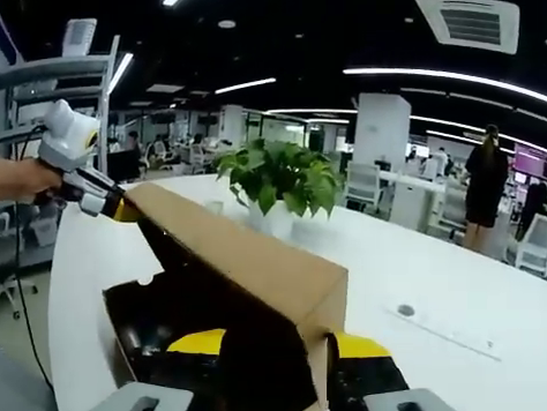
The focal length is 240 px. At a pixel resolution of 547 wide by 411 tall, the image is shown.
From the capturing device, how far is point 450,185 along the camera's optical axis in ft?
7.955

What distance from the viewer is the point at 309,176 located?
63.9cm

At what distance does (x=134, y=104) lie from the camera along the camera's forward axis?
17.064ft

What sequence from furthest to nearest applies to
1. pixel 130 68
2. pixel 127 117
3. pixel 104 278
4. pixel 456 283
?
pixel 127 117 > pixel 130 68 > pixel 456 283 > pixel 104 278

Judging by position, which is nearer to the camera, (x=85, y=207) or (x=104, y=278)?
(x=85, y=207)

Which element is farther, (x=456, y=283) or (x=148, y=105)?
(x=148, y=105)

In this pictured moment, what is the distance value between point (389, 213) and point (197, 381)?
11.211 ft

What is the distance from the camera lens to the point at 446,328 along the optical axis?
349 millimetres

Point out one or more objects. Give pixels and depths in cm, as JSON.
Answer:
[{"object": "lid", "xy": [242, 256], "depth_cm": 13.6}, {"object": "plant", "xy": [277, 176], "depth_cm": 64.4}, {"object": "box", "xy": [133, 320], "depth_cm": 29.3}]

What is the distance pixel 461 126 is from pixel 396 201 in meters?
4.136

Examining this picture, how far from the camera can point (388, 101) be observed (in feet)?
15.845

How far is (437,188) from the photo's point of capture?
8.465 ft

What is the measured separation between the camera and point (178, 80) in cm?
503.8

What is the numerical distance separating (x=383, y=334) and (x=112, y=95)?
6.893m

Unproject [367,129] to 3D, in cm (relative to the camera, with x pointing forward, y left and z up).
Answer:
(521.7, -218.0, 178.4)

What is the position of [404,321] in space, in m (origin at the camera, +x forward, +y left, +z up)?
(0.385, -0.254, -0.222)

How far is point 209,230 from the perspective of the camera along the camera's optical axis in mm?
163

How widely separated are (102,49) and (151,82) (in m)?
2.560
